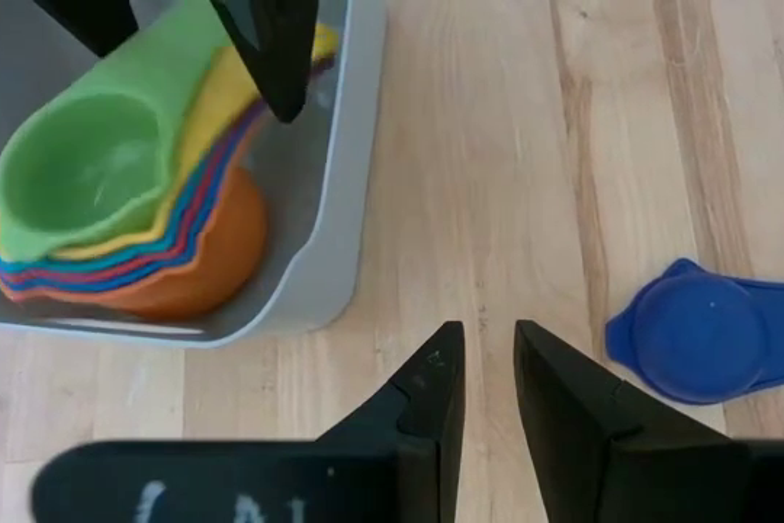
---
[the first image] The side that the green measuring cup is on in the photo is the left.
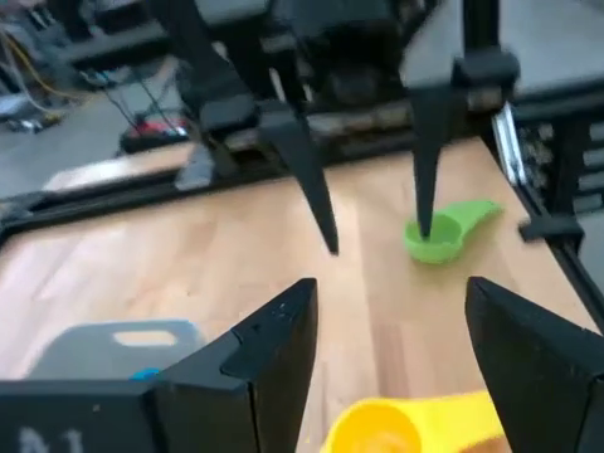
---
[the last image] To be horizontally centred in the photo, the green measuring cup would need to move left.
